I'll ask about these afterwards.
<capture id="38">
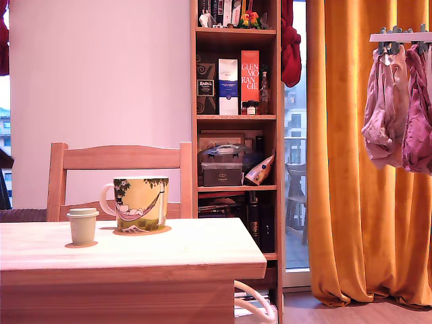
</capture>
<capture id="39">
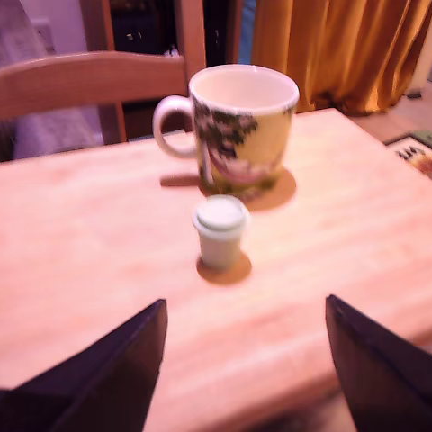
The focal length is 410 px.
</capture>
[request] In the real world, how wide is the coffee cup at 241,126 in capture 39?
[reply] 0.103 metres.
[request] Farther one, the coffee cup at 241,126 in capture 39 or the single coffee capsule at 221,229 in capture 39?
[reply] The coffee cup.
